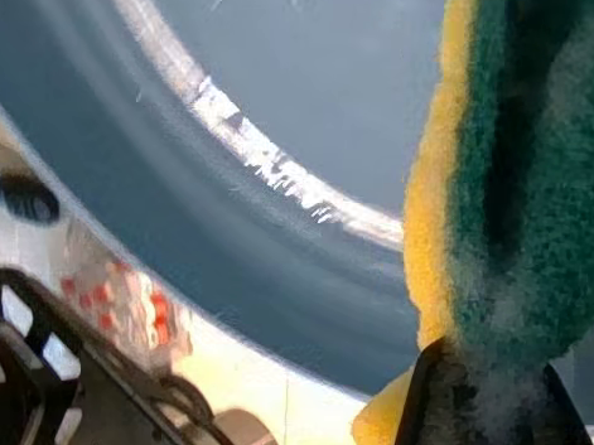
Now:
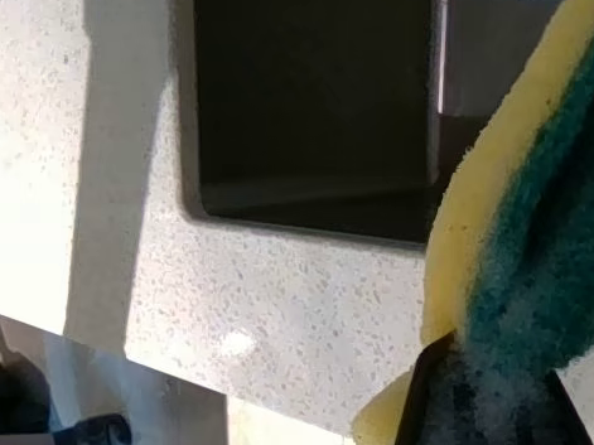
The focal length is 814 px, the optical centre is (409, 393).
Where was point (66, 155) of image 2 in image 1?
out of view
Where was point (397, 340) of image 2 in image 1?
hidden
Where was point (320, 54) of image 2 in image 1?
out of view
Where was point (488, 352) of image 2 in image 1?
moved
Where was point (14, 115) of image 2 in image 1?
out of view
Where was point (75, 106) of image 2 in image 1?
out of view
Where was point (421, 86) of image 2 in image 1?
out of view
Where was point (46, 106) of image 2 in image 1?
out of view
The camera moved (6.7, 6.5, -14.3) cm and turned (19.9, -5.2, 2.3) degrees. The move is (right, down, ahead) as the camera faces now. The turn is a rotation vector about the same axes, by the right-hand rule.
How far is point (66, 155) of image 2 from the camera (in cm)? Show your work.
Same point in image 1: out of view, so can't triangulate
Estimated depth ≈ 54.2 cm
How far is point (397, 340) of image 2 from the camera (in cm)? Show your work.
Same point in image 1: hidden, so can't triangulate
Estimated depth ≈ 38.0 cm
